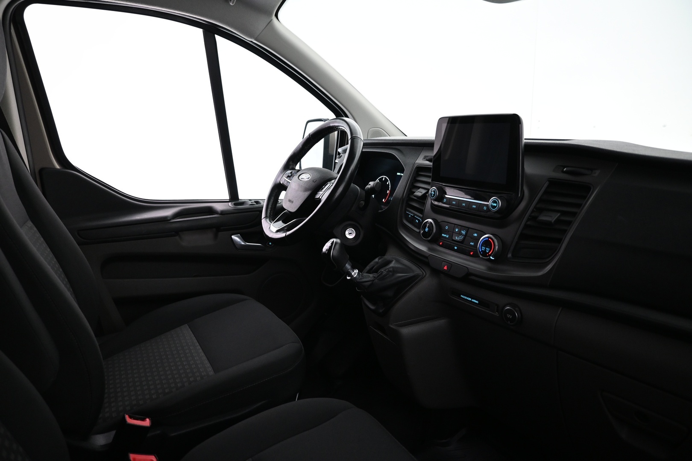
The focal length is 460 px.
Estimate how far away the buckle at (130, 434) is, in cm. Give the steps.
Endpoints: (139, 416), (121, 455)
Actual size ≈ 7.6 cm
Apparent size = √((139 − 121)² + (455 − 416)²) = 43 px
Depth = focal length × actual size / apparent size = 460 × 7.6 / 43 = 81.3 cm
